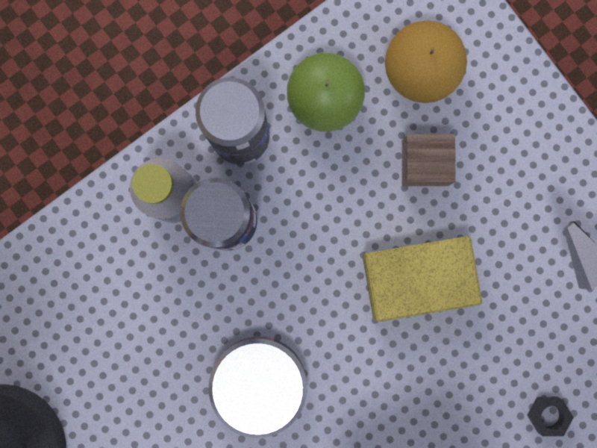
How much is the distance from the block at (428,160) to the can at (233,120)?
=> 18.7 centimetres
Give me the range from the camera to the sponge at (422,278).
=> 77.9 centimetres
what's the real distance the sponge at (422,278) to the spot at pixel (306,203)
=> 12.6 centimetres
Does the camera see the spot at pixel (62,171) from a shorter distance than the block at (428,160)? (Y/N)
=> N
